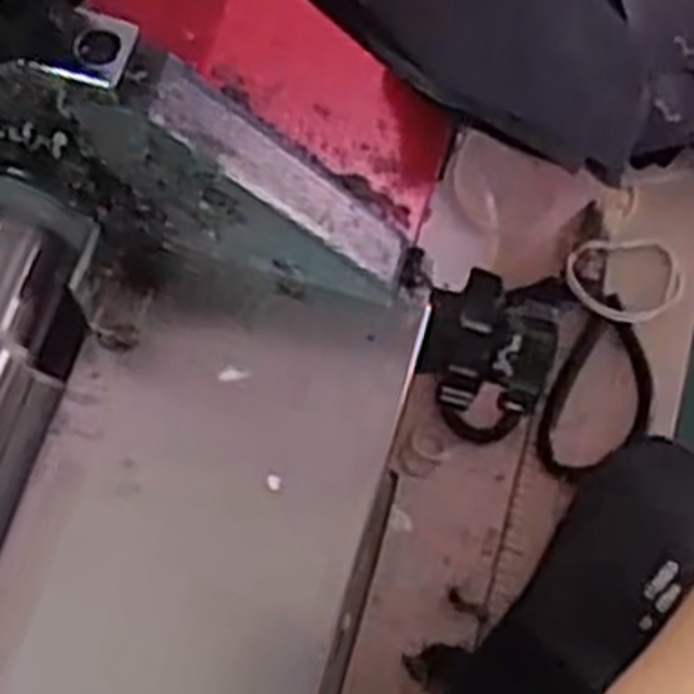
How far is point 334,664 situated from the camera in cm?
36.4

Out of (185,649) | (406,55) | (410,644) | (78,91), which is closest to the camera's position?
(78,91)

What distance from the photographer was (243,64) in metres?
0.343

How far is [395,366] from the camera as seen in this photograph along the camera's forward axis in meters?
0.375

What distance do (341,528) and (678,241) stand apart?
324 mm

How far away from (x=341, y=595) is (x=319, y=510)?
25 millimetres

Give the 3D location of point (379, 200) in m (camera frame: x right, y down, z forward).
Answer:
(0.010, -0.046, 0.380)

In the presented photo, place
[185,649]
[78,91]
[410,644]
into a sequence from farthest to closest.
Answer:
[410,644], [185,649], [78,91]

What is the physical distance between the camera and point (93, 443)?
14.22 inches

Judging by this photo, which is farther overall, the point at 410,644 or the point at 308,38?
the point at 410,644

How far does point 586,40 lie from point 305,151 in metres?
0.129

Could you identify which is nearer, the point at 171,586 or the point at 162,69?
the point at 162,69

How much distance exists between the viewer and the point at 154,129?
313mm

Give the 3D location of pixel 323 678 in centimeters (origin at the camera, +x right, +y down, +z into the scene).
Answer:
(-0.7, 9.6, 36.2)

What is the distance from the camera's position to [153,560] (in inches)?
14.08

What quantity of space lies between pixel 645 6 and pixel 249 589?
1.206ft

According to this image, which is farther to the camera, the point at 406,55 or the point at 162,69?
the point at 406,55

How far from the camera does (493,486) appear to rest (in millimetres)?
569

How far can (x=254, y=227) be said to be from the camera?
1.157 ft

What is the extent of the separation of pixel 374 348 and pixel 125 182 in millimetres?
92

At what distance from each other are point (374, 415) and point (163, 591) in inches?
3.14

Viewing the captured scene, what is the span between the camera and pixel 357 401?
36.9 centimetres

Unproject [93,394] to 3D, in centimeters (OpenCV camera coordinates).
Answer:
(-7.7, 1.4, 36.7)
